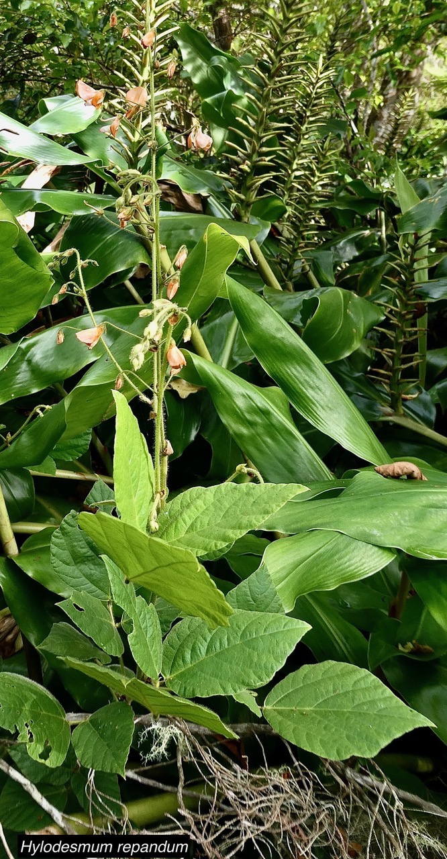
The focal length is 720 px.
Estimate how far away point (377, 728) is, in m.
0.387
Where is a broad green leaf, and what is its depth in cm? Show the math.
Location: (303, 376)
Endpoints: (228, 284), (377, 463)
Size in pixels = √((377 − 228)² + (463 − 284)²) = 233 px
Physical size ≈ 21.0 cm
Distance from the camera = focal length × physical size ÷ size in pixels = 720 × 21.0 ÷ 233 = 64.9 cm
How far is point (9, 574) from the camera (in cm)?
56.1
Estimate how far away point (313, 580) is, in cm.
46.5
